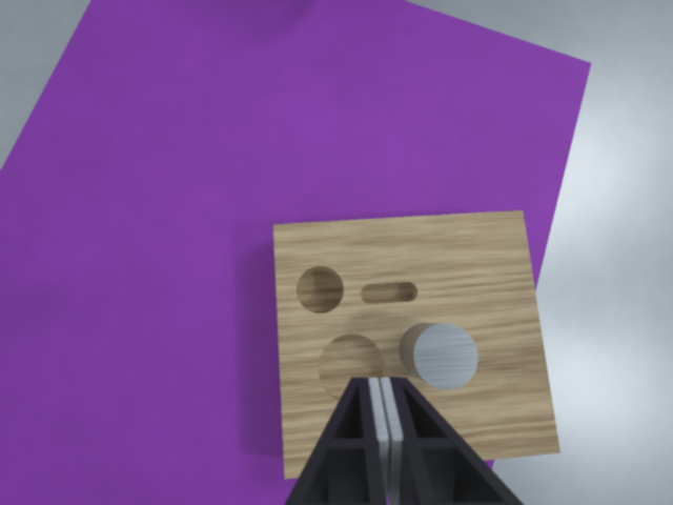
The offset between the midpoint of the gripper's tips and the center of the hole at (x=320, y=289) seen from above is 0.043m.
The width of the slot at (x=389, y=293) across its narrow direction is 0.012m.
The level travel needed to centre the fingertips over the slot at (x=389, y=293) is 0.047m.
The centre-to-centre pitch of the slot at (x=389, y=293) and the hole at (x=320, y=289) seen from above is 0.041m.
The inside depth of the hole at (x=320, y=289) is 0.020m.
